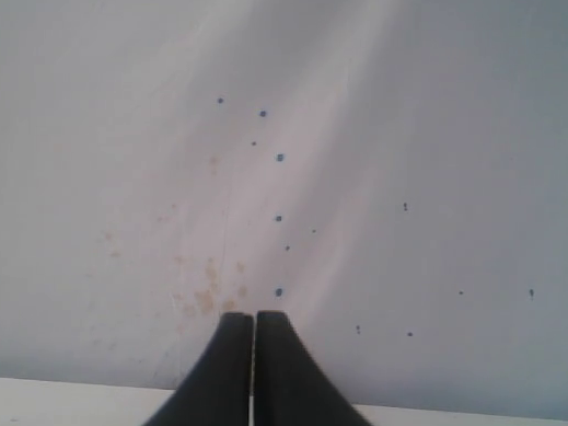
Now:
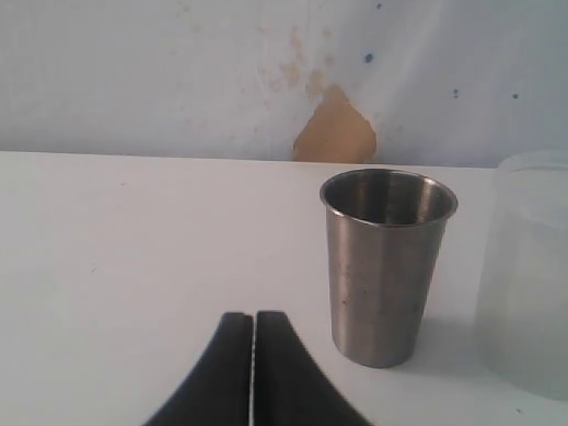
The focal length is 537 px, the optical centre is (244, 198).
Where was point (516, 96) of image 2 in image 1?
[409, 334]
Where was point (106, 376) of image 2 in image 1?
out of view
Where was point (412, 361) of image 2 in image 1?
out of view
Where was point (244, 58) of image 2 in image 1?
[160, 284]
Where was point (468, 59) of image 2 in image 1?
[368, 300]
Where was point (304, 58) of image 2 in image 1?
[219, 288]
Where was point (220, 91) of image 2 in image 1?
[133, 314]
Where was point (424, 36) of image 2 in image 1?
[328, 277]
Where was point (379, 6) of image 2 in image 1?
[288, 247]
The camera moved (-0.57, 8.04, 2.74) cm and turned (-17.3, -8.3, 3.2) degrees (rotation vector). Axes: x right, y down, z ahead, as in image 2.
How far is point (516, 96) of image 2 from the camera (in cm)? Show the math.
In image 1: (409, 334)
Lens distortion: small
With the camera's turn undone = (409, 334) rotated by (17.3, 8.3, -3.2) degrees = (496, 160)
Disparity in y = 160 − 96 = 64 px
Pixels from centre = 160 − 198 = -38 px
Depth = (focal length × move down − pixels from centre × move ahead) ÷ disparity = (537 × 8.04 − (-38) × 2.74) ÷ 64 = (4317.48 − (-104.12)) ÷ 64 = 4421.6 ÷ 64 = 69.1 cm
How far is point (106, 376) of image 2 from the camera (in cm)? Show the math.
In image 1: out of view, so can't triangulate
Depth by eye ≈ 37.9 cm
